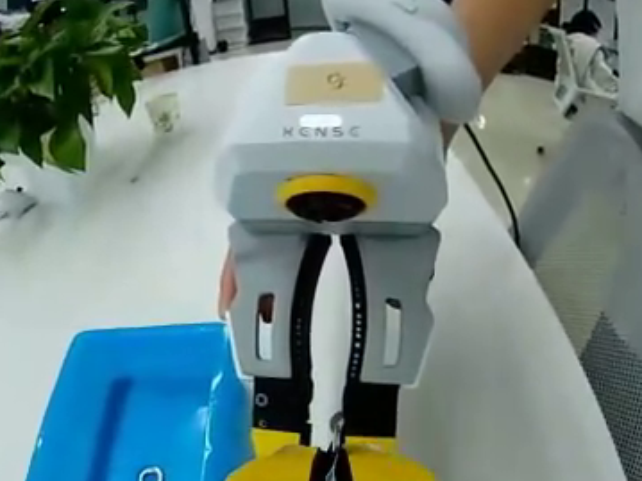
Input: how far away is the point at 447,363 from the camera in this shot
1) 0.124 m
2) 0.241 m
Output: 2) 0.241 m
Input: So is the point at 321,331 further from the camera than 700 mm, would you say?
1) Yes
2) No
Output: 2) No
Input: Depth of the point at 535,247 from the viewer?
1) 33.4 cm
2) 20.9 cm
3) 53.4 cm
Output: 1) 33.4 cm
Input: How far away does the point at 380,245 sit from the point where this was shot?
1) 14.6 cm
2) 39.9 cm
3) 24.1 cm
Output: 1) 14.6 cm
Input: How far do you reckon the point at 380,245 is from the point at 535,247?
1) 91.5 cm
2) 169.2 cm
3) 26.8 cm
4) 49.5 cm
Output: 3) 26.8 cm
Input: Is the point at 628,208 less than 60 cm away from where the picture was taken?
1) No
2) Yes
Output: 2) Yes
